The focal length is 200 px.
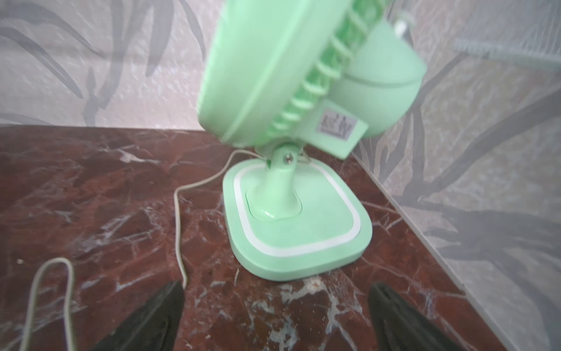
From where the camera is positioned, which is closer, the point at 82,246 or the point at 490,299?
the point at 82,246

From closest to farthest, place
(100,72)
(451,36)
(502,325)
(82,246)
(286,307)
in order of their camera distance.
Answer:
(286,307), (82,246), (502,325), (451,36), (100,72)

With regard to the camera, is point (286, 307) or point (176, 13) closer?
point (286, 307)

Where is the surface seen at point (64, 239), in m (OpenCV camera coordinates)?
(-0.232, 0.065, 0.219)

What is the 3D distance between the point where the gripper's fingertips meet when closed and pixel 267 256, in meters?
0.120

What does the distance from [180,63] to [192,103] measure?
0.247 feet

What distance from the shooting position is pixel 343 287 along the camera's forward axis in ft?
0.717

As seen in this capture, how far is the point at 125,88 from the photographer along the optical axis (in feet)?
1.310

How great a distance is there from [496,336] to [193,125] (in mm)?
557

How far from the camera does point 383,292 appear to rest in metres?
0.083

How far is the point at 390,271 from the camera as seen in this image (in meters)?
0.240

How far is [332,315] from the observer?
0.197 meters

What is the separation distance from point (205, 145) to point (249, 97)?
13.06 inches

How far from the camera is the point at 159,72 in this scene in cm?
39.6

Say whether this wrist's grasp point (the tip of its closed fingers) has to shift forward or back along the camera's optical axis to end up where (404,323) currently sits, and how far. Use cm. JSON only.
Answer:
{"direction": "back", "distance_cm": 2.6}

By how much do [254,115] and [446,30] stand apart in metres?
0.401

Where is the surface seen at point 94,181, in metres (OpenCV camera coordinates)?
(-0.261, 0.006, 0.288)

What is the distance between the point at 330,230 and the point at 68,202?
339 millimetres

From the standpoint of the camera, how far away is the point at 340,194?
299mm

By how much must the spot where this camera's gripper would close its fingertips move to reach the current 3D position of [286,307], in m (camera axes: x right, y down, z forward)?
(0.012, 0.071, 0.102)

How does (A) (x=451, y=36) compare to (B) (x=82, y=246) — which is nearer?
(B) (x=82, y=246)

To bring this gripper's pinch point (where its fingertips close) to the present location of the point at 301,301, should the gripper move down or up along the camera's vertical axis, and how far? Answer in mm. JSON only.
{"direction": "down", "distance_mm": 68}

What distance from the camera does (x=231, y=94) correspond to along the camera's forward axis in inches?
3.59

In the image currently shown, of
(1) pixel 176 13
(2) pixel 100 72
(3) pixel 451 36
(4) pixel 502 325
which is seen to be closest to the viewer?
(4) pixel 502 325

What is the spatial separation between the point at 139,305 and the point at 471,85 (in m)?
0.479

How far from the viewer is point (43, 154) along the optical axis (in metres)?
0.317

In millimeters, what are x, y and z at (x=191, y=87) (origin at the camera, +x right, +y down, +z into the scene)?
(-175, -177, 421)
